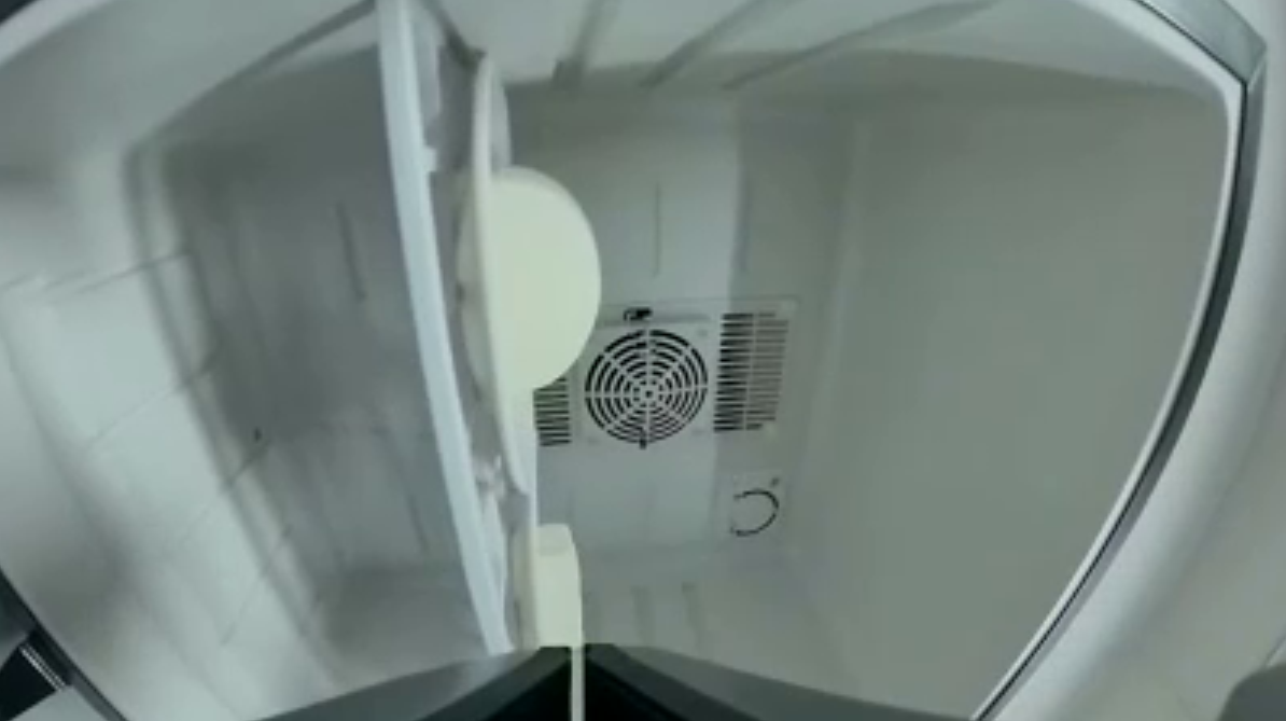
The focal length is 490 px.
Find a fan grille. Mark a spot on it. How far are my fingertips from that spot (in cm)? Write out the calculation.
Where the fingertips would meet: at (605, 640), depth ≈ 11.0 cm
Fan grille: at (647, 379), depth ≈ 30.6 cm
Ahead = object depth - fingertip depth = 30.6 - 11.0 = 19.6 cm
Right of the fingertips ≈ 4.0 cm
Down from the fingertips ≈ -7.6 cm
Distance = √(ahead² + right² + down²) = √(19.6² + 4.0² + (-7.6)²) = 21.4 cm
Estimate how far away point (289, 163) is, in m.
0.239
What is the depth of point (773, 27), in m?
0.113
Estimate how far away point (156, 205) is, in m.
0.187
